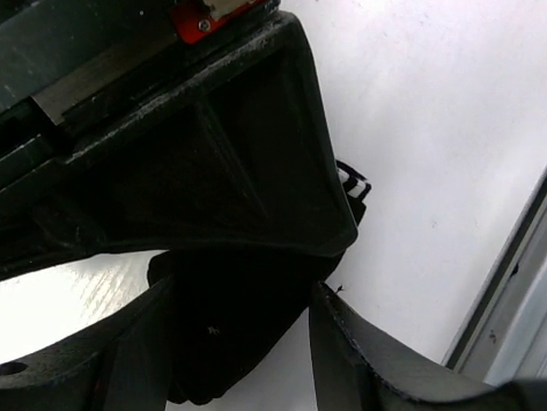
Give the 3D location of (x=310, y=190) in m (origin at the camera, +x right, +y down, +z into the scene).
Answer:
(0.010, -0.004, 0.124)

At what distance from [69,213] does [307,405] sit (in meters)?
0.112

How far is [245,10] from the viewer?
0.085 meters

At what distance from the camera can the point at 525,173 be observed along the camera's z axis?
0.179 m

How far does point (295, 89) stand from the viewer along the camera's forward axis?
99 mm

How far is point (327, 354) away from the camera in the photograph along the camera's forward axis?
10.1 centimetres

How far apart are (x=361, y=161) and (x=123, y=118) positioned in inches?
4.18

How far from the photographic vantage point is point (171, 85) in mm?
86

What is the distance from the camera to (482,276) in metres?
0.173

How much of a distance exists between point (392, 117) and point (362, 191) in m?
0.031

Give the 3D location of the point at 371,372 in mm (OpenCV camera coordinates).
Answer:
(16, 28, 74)

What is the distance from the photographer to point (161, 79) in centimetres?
8.6

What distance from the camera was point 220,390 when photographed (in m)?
0.154

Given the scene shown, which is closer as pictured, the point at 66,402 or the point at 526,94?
the point at 66,402

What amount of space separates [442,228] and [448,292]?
2.4cm

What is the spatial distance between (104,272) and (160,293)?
0.045m

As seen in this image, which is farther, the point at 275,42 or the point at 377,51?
the point at 377,51

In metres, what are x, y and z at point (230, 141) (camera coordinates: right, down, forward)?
(-0.010, -0.014, 0.105)

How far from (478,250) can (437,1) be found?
9.8 cm

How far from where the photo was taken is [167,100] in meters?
0.085

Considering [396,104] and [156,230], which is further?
[396,104]

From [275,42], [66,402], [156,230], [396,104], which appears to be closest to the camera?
[66,402]

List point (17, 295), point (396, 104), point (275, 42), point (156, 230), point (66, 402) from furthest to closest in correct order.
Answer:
1. point (396, 104)
2. point (17, 295)
3. point (156, 230)
4. point (275, 42)
5. point (66, 402)
